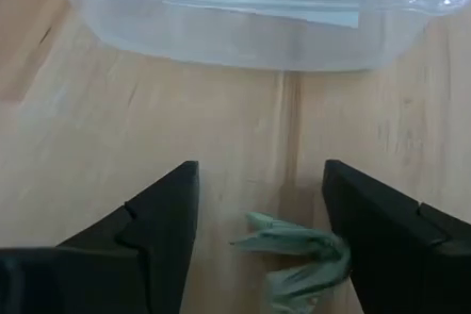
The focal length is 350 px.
The off-center distance of the crumpled green packet near (327, 270) from the gripper centerline is 0.6 inches right.
From the hand camera's perspective, the crumpled green packet near (327, 270) is offset from the gripper centerline by 0.7 inches down.
